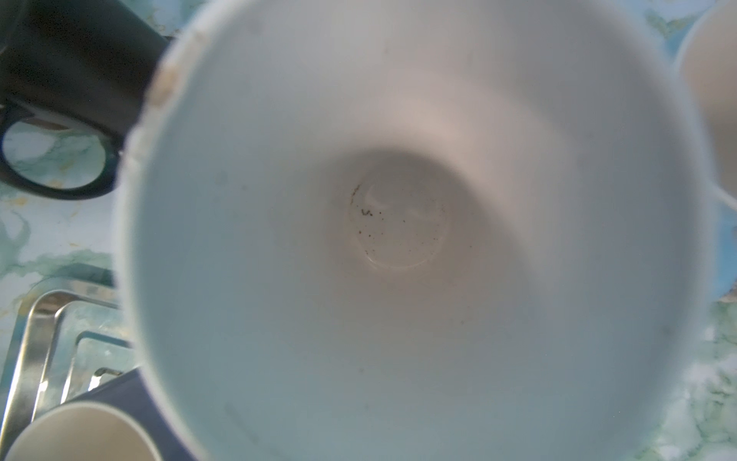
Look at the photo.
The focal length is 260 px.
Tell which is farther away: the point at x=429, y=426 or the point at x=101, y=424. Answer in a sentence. The point at x=101, y=424 sits farther back.
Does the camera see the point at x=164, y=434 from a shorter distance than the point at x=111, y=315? yes
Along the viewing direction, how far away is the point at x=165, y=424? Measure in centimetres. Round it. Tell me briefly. Maybe 13 centimeters.
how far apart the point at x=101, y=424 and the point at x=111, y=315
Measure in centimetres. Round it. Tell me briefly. Roughly 13 centimeters in a straight line.
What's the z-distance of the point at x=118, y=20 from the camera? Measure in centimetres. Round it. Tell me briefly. Maybe 14 centimeters.
